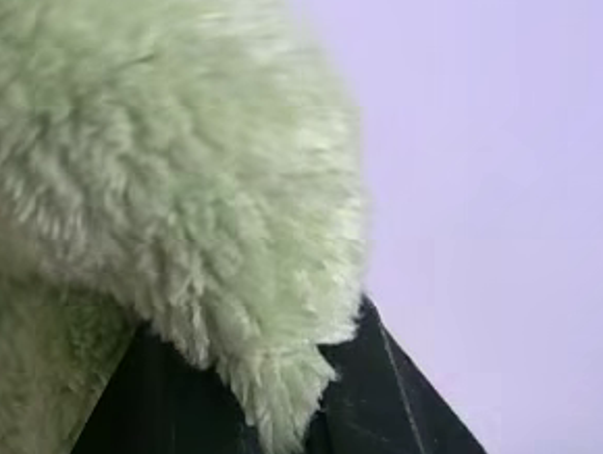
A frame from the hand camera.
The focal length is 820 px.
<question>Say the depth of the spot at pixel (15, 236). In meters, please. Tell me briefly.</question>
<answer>Somewhere near 0.067 meters.</answer>
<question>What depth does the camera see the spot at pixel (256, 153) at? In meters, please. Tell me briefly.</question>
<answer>Depth: 0.068 meters.</answer>
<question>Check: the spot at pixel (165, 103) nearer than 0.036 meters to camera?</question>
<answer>no</answer>
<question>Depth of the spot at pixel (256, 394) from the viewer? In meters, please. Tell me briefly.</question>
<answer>The camera is 0.066 meters from the spot at pixel (256, 394).</answer>
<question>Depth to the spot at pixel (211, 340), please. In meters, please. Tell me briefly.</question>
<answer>The camera is 0.066 meters from the spot at pixel (211, 340).</answer>
